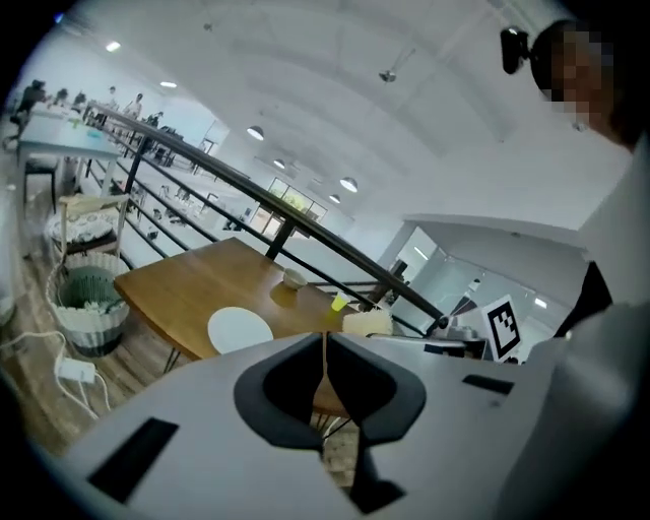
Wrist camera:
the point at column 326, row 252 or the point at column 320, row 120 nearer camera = the point at column 326, row 252
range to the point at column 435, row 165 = 2.62 m
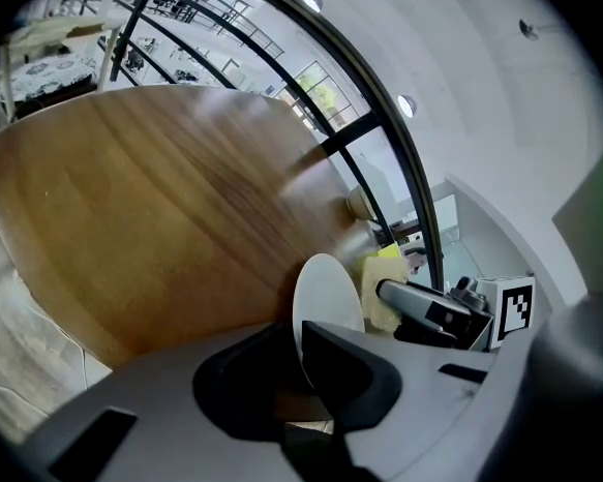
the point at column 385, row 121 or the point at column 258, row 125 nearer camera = the point at column 258, row 125
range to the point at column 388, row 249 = 0.55 m
